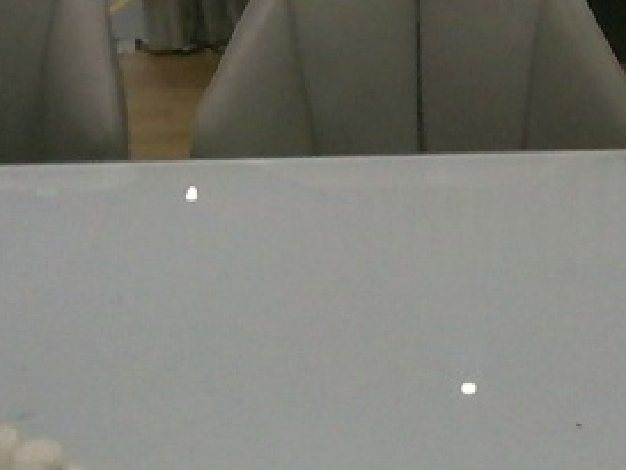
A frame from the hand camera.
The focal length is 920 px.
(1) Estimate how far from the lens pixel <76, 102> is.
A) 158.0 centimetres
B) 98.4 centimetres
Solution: B
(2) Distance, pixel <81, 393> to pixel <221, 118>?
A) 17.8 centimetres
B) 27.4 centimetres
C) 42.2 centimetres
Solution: C
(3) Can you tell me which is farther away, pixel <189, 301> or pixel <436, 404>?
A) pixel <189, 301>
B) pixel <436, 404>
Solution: A
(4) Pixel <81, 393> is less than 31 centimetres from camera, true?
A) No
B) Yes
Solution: A
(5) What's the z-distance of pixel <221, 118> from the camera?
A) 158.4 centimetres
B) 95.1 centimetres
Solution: B
